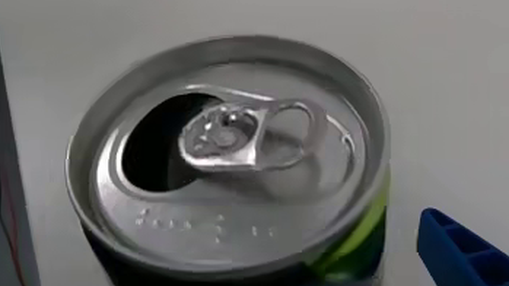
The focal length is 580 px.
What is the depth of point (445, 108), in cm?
22.9
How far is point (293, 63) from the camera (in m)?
0.10
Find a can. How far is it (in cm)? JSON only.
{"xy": [244, 222], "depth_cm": 8.3}
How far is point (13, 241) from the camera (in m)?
1.26
